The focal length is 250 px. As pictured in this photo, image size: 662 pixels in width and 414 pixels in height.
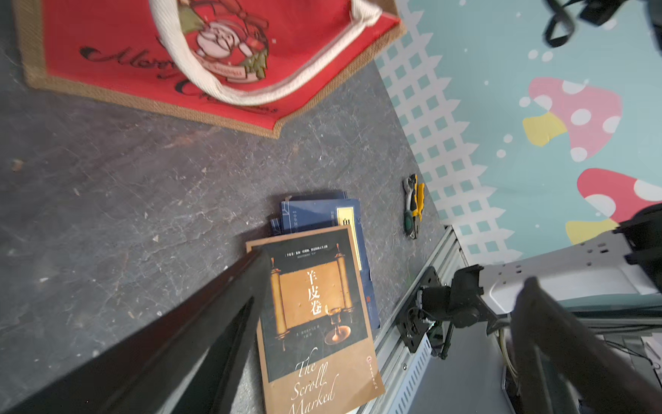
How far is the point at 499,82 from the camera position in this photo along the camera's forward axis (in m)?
0.570

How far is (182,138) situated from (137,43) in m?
0.113

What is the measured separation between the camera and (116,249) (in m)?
0.256

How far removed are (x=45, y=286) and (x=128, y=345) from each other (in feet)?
0.832

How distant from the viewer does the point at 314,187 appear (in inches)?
17.21

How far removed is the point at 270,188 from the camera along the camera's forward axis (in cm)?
37.8

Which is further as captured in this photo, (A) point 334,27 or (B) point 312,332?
(B) point 312,332

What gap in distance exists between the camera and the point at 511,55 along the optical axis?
0.542m

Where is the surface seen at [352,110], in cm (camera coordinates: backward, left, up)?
(-56.3, -4.8, 20.4)

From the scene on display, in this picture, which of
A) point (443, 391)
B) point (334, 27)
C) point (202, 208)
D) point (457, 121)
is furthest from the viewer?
point (457, 121)

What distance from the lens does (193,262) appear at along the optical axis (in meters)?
0.301

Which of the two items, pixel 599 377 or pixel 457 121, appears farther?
pixel 457 121

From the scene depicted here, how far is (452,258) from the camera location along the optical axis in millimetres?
716

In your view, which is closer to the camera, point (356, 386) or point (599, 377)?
point (599, 377)

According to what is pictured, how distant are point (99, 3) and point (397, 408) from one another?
587 mm

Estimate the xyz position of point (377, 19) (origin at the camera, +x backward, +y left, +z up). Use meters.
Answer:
(-0.201, -0.038, 0.144)

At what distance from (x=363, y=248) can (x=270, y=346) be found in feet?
0.700

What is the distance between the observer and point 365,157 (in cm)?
55.5

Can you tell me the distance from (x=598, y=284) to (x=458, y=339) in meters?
0.383

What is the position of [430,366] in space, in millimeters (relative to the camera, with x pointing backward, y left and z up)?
(-524, -203, -301)

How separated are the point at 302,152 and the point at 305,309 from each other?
0.759ft

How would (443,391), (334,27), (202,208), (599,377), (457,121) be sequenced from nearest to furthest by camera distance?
1. (599,377)
2. (334,27)
3. (202,208)
4. (443,391)
5. (457,121)

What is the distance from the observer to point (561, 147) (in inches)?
21.72
